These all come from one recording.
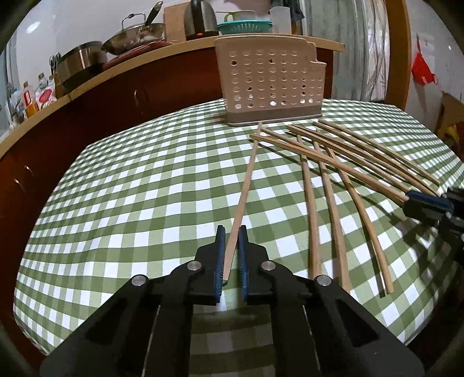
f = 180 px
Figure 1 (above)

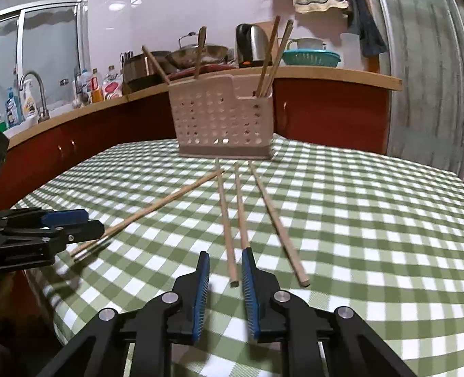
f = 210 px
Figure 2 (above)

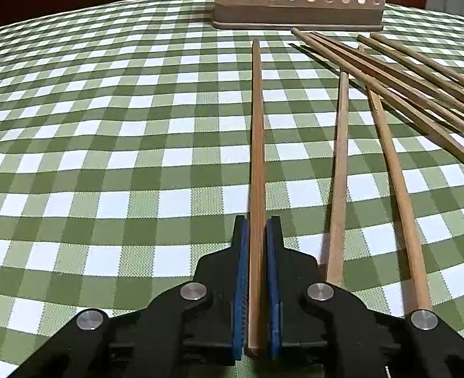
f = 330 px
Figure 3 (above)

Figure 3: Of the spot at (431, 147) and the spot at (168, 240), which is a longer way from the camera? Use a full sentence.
Of the spot at (431, 147) and the spot at (168, 240), the camera is farther from the spot at (431, 147).
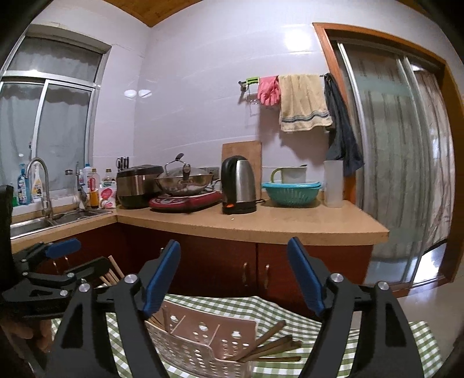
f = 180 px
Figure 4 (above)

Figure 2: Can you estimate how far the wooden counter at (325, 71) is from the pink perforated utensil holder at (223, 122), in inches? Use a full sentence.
From the pink perforated utensil holder at (223, 122) to the wooden counter at (325, 71) it is 15.8 inches.
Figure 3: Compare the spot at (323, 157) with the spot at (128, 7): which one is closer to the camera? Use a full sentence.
Of the spot at (323, 157) and the spot at (128, 7), the camera is closer to the spot at (323, 157).
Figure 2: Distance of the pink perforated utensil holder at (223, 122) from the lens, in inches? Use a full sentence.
The distance from the camera to the pink perforated utensil holder at (223, 122) is 13.2 inches.
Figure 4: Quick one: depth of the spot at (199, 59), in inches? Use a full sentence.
The camera sees the spot at (199, 59) at a depth of 43.3 inches.
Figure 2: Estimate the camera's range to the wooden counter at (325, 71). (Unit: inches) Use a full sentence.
Looking through the camera, the wooden counter at (325, 71) is about 19.4 inches away.
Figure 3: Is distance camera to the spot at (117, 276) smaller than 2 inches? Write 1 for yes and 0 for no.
0
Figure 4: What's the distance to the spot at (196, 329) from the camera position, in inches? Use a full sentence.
The spot at (196, 329) has a depth from the camera of 9.6 inches.
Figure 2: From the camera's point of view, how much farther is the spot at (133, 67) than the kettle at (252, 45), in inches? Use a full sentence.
From the viewpoint, the spot at (133, 67) is farther than the kettle at (252, 45) by approximately 8.4 inches.
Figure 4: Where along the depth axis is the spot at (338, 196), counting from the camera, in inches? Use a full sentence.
Looking through the camera, the spot at (338, 196) is about 27.7 inches away.
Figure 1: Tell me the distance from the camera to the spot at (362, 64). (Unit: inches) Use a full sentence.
The range from the camera to the spot at (362, 64) is 38.8 inches.
